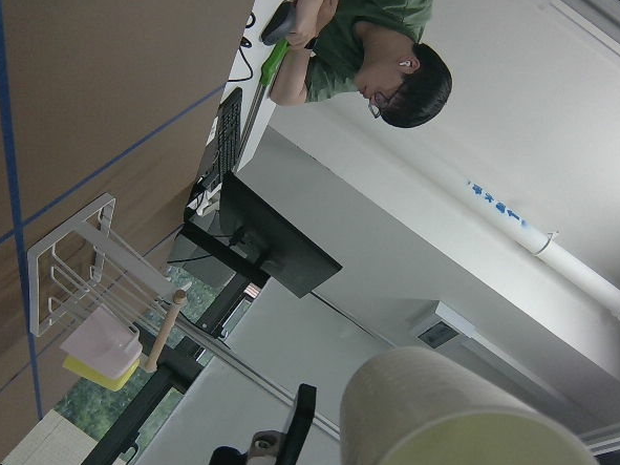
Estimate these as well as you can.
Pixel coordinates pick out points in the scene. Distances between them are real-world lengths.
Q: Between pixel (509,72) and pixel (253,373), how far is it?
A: 6.5 ft
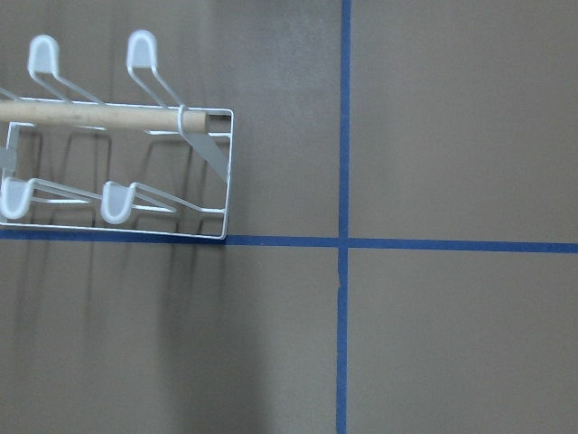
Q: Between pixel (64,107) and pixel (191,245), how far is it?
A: 0.6 ft
